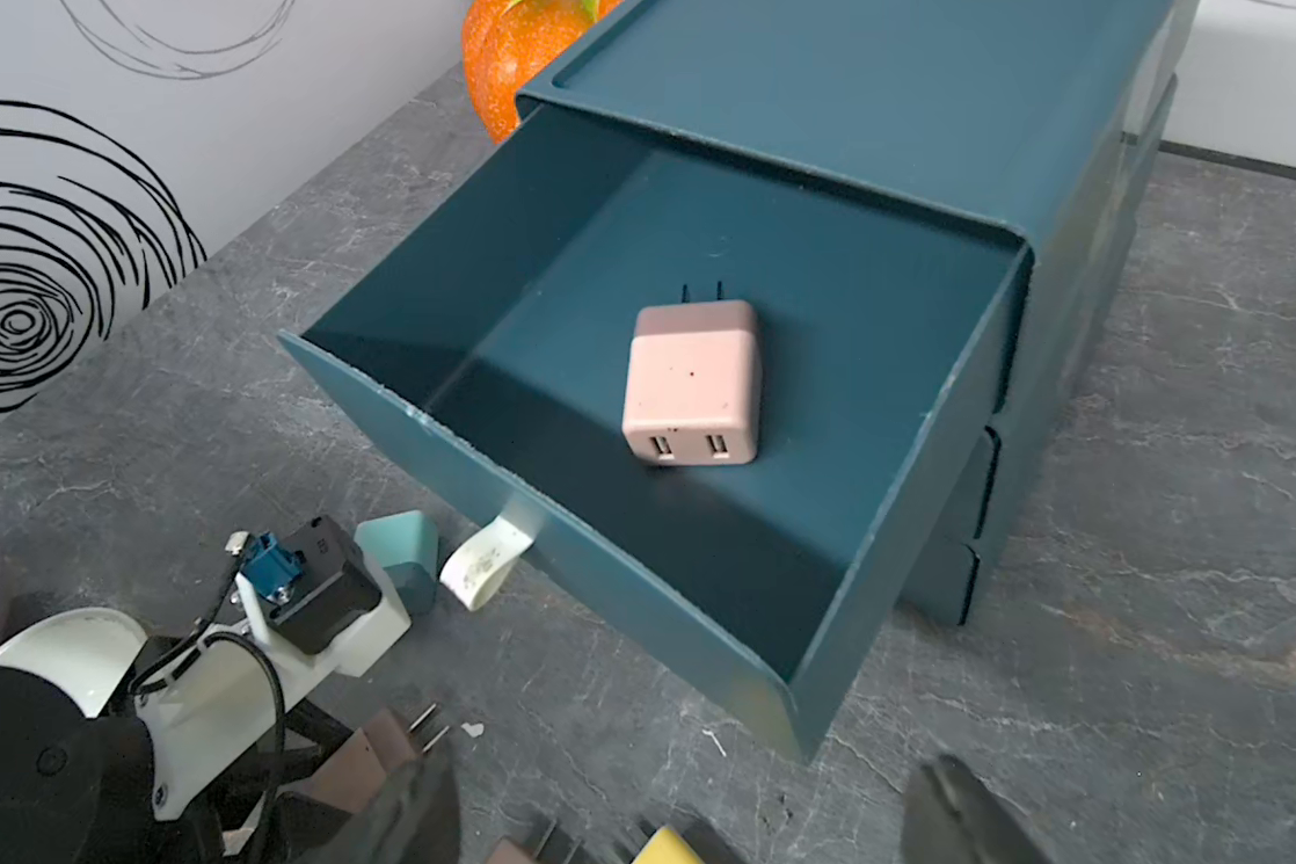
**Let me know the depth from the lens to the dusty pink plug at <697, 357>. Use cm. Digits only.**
24.6

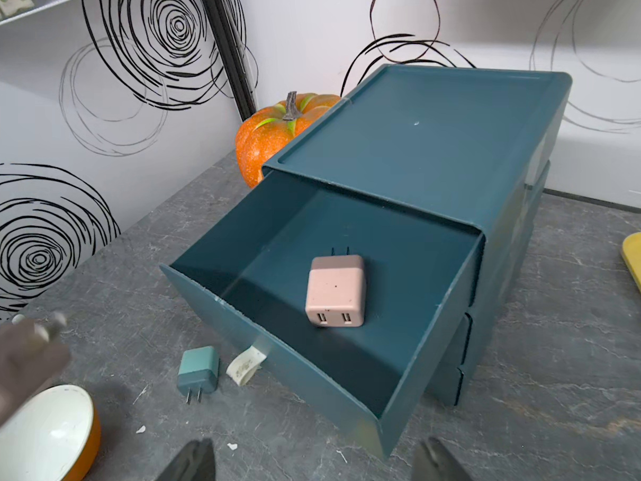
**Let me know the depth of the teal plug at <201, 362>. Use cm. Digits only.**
42.4

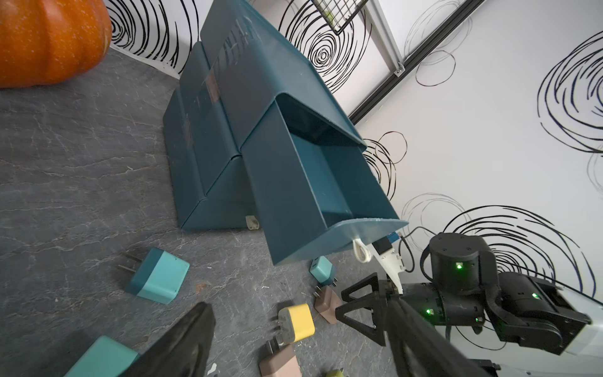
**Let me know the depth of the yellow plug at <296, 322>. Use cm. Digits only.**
29.9

